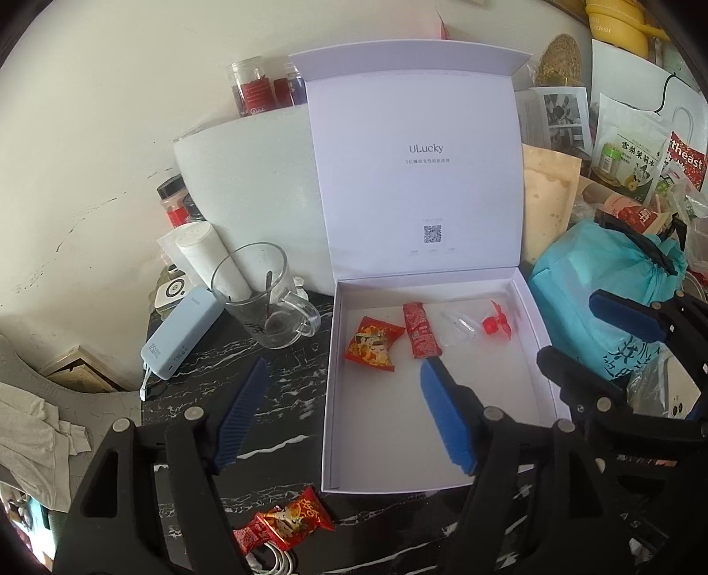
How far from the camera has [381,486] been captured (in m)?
0.205

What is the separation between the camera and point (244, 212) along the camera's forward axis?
29.7 cm

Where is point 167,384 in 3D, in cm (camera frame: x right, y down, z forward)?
(-25.5, 14.4, 31.1)

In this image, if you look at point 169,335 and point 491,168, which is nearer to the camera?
point 491,168

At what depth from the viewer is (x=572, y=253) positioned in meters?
0.195

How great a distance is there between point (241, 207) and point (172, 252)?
0.508 ft

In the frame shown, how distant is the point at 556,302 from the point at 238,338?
1.318ft

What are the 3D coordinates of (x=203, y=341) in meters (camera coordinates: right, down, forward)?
(-0.208, 0.083, 0.354)

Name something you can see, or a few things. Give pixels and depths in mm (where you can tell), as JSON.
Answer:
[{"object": "QR code", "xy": [432, 234], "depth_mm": 276}, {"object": "red packet", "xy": [684, 157]}]

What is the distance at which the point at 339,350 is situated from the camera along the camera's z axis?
11.07 inches

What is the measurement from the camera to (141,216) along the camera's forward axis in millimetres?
405

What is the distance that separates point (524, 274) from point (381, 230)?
200mm

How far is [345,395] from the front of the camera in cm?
27.4

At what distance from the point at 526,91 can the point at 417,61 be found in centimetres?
27.8

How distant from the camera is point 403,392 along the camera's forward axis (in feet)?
0.877

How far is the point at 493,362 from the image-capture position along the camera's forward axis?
267mm

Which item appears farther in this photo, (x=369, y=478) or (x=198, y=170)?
(x=198, y=170)

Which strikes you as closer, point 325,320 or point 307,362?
point 307,362
